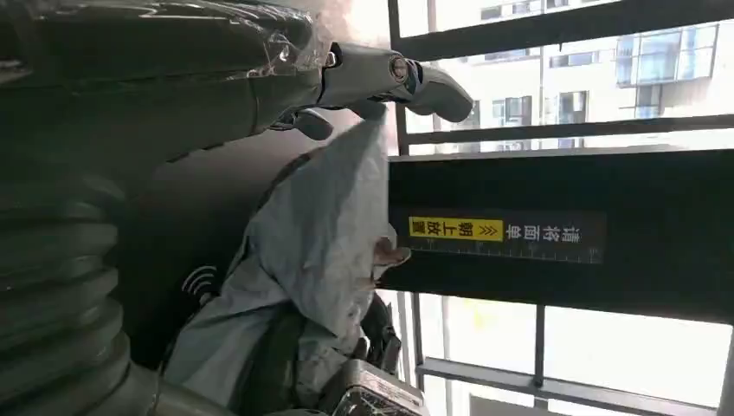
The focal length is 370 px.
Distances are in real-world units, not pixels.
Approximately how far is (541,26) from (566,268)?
2020mm

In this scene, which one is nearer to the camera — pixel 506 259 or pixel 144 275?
pixel 144 275

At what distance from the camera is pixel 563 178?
31.6 cm

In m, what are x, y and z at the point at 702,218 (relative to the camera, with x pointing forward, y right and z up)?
(0.288, 0.258, -0.007)

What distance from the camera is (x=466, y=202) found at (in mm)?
351

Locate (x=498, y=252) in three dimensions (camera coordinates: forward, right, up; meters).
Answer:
(0.351, 0.118, -0.041)

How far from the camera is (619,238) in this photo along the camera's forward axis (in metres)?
0.312

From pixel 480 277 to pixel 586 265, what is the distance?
93mm

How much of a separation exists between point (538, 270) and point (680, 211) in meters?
0.118

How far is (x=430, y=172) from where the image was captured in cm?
35.7

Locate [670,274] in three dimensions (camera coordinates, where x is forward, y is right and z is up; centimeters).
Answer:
(30.5, 24.7, -5.4)

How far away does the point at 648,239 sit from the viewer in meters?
0.305

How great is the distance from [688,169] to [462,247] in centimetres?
18.8

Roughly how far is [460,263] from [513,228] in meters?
0.062

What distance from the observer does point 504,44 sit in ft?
6.540

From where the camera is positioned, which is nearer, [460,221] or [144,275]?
[144,275]

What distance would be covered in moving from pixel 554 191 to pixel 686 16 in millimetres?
2245

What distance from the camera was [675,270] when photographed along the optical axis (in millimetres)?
303

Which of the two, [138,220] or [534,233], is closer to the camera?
[138,220]

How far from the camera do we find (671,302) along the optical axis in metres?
0.311

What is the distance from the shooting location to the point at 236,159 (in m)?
0.319
